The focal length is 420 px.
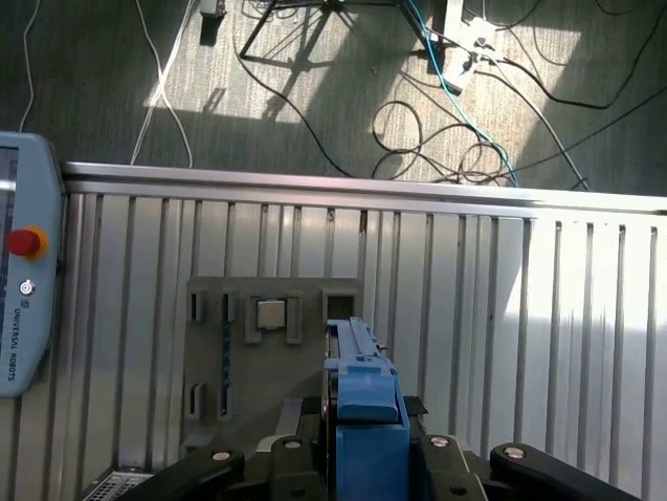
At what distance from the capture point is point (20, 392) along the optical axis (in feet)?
1.496

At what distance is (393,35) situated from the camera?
137.8 cm

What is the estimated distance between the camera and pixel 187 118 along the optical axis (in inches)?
53.47

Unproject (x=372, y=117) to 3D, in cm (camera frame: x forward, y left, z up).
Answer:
(137.1, -12.7, 43.5)

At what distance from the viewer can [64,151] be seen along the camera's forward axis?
1349mm

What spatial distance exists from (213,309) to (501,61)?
133.8cm

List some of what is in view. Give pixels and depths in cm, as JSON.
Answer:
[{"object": "disk", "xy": [367, 407], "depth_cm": 11.8}, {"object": "floor", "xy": [449, 114], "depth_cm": 137.7}, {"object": "grey parts fixture", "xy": [267, 356], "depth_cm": 48.3}, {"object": "teach pendant", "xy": [21, 303], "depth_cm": 45.5}]

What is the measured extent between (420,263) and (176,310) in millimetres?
298

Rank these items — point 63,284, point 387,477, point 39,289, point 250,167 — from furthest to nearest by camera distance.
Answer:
point 250,167 > point 63,284 > point 39,289 > point 387,477

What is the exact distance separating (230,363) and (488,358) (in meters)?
0.307

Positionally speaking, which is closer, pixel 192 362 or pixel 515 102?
pixel 192 362

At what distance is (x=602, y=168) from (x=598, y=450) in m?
1.176

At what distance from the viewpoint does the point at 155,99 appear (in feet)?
4.462

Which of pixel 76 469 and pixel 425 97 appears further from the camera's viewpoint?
pixel 425 97

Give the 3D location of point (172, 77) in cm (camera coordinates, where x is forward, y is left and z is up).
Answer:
(136.4, 53.2, 57.1)

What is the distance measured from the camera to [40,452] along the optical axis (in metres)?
0.483

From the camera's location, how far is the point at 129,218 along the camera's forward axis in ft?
1.638

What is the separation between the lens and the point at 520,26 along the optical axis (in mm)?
1386
